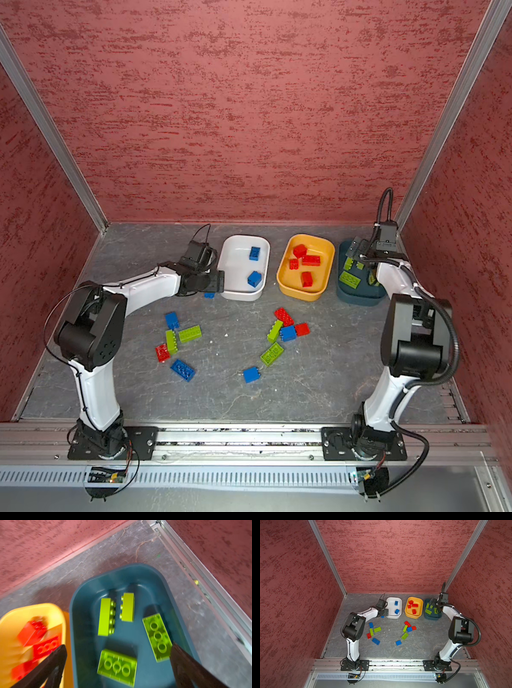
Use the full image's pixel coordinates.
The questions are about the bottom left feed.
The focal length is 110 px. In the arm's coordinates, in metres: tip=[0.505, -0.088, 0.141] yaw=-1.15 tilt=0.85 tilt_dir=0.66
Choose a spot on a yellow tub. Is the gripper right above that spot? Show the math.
Yellow tub: at (0, 630)
Where the gripper would land: (131, 641)
Offset right in the image ≈ -0.255 m
Offset up in the image ≈ 0.021 m
Image right, in the arm's axes = (cos(yaw), sin(yaw)) = (cos(-1.15), sin(-1.15)) = (0.408, -0.913)
Image up, in the arm's axes = (-sin(yaw), cos(yaw)) = (0.913, 0.408)
Move = offset right × image right + offset up × image up = -0.255 × (0.408, -0.913) + 0.021 × (0.913, 0.408) = (-0.085, 0.241) m
Target = tip + move = (0.505, -0.088) + (-0.085, 0.241) = (0.420, 0.153) m
Distance to move = √((-0.085)² + 0.241²) = 0.256 m
Lined up (within 0.02 m)? 0.256 ≥ 0.02, so no
